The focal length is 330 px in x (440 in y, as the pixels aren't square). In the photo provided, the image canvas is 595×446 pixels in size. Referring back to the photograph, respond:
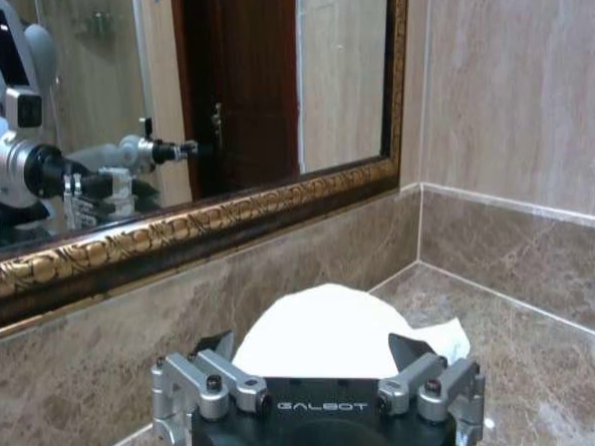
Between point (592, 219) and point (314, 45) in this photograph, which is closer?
point (592, 219)

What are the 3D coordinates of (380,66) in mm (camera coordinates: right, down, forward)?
(173, -245, 686)

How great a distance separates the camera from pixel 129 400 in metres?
0.334

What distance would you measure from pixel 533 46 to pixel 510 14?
5.2cm

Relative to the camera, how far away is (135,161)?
106.2 centimetres

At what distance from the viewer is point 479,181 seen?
22.37 inches

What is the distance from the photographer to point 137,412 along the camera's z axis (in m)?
0.341

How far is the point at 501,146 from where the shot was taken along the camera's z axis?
0.535 meters

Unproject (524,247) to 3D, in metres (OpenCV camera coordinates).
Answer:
(0.359, 0.029, 0.516)

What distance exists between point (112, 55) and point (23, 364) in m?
2.317

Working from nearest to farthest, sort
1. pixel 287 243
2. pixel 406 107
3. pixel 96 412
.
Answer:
1. pixel 96 412
2. pixel 287 243
3. pixel 406 107

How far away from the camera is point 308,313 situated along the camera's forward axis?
0.364 m

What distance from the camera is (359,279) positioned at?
1.808 ft

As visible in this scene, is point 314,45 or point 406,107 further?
point 314,45

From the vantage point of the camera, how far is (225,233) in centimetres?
37.2

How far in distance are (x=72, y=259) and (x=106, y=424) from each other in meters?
0.139

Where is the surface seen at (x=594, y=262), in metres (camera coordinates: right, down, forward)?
(0.412, 0.041, 0.452)

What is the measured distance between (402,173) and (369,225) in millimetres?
123

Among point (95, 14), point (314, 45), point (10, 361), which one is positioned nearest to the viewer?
point (10, 361)

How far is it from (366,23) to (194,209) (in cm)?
53.8

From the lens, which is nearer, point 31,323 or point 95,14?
point 31,323

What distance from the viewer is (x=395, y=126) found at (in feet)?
1.769

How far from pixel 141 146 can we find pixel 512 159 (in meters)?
0.997
